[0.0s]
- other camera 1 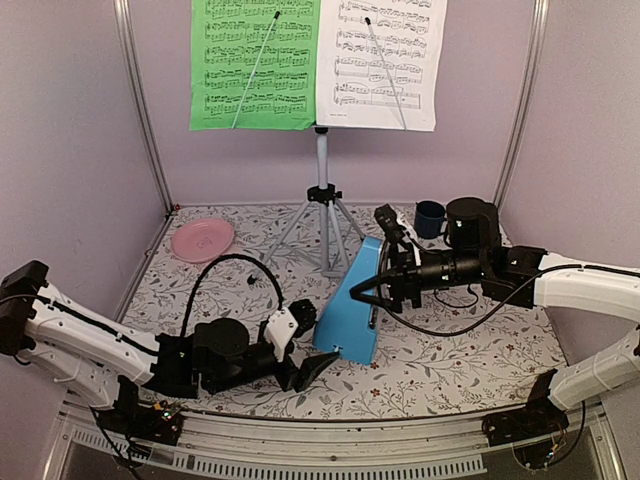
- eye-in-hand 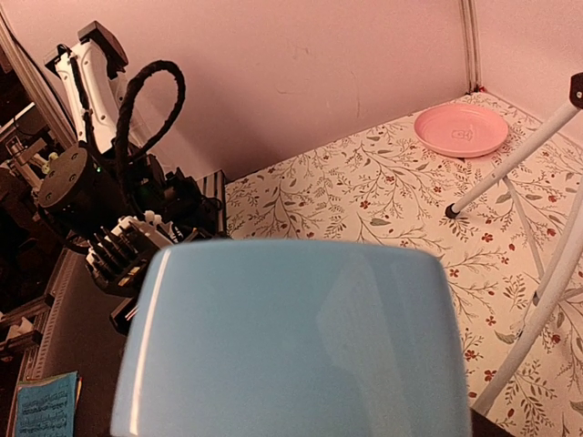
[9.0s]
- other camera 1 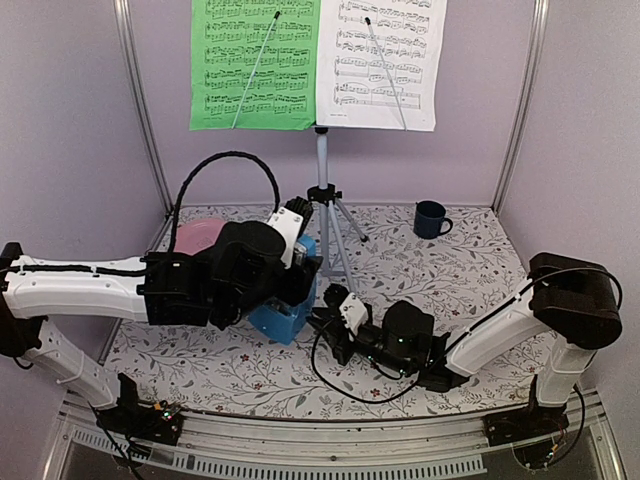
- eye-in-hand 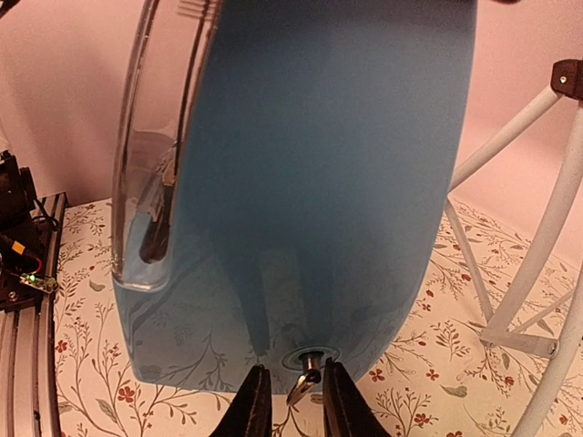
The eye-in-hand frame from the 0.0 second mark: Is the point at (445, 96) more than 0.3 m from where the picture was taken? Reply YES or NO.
YES
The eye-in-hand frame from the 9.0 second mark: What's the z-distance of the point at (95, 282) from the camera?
0.310 m
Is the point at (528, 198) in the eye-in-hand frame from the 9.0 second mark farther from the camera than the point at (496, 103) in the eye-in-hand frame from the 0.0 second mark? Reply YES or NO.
NO
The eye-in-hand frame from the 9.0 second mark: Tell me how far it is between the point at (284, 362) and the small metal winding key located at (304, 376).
0.008 m
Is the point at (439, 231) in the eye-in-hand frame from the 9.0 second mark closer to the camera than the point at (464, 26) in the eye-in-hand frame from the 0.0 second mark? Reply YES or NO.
YES
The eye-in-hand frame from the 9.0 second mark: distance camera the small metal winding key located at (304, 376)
0.093 m
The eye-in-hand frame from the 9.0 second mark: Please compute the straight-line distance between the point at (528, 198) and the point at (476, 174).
0.126 m
